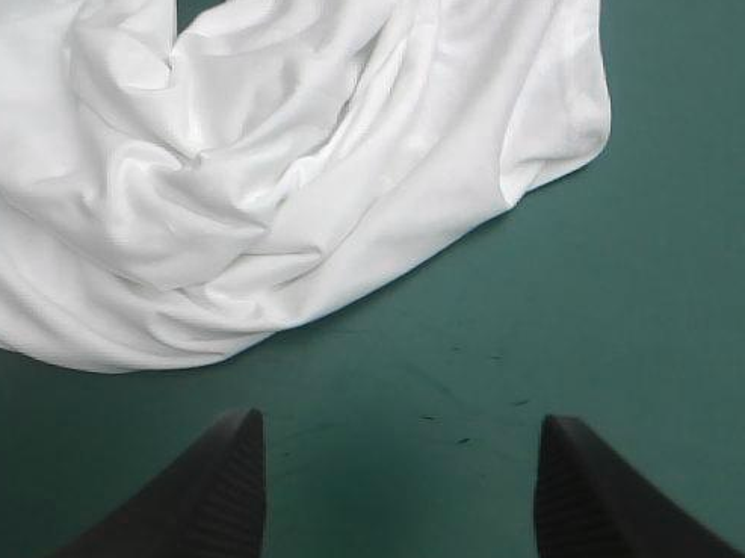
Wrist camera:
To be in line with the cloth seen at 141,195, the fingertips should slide 114 millimetres to the left.
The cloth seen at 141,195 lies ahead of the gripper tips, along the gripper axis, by 221 millimetres.
